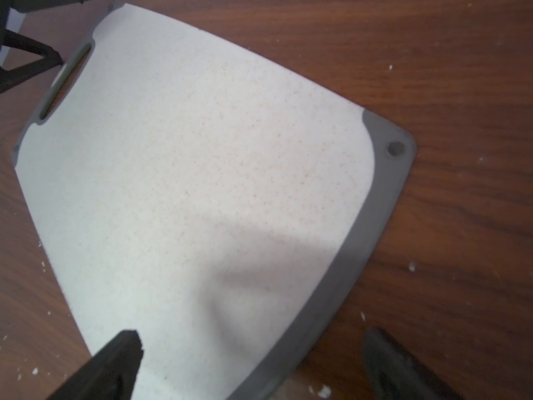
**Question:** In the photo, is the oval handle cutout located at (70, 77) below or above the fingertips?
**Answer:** above

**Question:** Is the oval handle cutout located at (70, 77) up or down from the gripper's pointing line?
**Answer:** up

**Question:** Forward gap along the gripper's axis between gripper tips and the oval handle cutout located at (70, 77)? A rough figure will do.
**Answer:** 0.24 m

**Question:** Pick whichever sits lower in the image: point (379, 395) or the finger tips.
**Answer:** point (379, 395)

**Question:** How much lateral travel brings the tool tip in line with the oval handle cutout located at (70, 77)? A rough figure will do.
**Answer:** 0.21 m left

